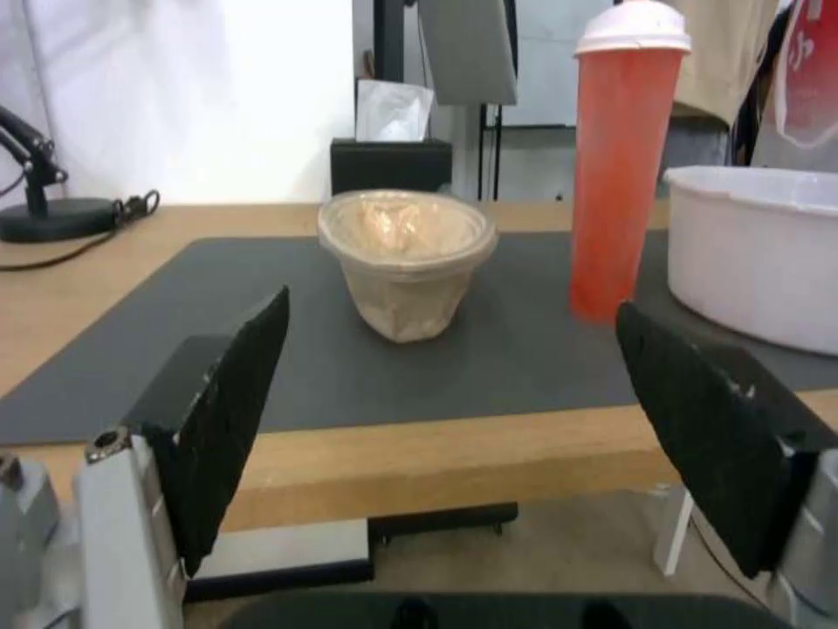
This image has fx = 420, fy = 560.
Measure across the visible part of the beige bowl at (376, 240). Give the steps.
Real span ≈ 14.5 cm
Edges: (321, 207), (464, 293)
Apparent span = √((464 − 321)² + (293 − 207)²) = 167 px
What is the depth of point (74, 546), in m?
0.071
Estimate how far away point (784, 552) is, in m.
0.075
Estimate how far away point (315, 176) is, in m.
0.809
